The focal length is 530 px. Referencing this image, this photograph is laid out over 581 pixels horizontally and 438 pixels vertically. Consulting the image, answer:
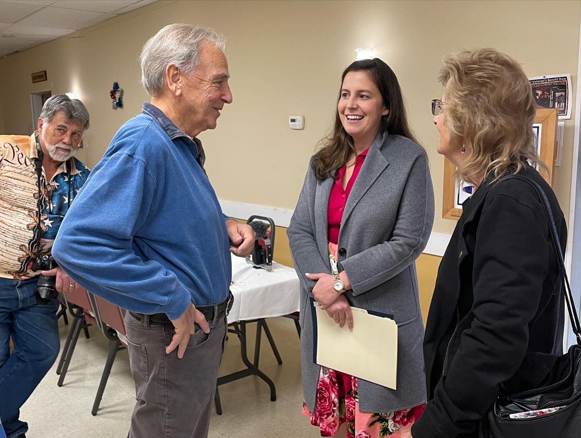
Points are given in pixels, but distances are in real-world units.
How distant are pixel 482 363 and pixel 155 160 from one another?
907 mm

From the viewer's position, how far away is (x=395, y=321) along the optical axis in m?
1.81

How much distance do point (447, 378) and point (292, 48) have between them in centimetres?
369

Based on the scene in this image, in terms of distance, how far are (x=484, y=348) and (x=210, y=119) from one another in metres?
0.98

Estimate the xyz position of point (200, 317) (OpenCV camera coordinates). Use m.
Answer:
(-0.25, 0.27, 1.46)

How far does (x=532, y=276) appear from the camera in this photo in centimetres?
106

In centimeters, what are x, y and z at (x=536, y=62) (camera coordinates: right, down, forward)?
(132, -84, 284)

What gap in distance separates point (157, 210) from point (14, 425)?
5.67 feet

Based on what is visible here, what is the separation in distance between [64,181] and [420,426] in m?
1.94

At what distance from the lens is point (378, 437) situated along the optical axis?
1870 millimetres

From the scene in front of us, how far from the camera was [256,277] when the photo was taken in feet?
10.1

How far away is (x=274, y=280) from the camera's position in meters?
3.01

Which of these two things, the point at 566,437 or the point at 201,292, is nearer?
the point at 566,437

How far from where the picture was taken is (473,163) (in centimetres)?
120

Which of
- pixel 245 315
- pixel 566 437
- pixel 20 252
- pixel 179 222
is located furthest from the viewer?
pixel 245 315

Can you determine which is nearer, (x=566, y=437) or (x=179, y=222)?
(x=566, y=437)

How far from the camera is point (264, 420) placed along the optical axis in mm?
2830

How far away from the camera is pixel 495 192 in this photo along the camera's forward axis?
43.6 inches

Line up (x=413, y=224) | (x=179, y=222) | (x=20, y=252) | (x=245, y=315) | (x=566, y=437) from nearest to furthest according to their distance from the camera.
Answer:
(x=566, y=437) < (x=179, y=222) < (x=413, y=224) < (x=20, y=252) < (x=245, y=315)

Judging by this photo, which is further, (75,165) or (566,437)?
(75,165)

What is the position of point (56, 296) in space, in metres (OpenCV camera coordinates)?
(-1.08, 0.35, 2.43)

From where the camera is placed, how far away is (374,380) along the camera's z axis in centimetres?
182

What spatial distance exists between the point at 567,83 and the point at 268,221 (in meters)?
2.29
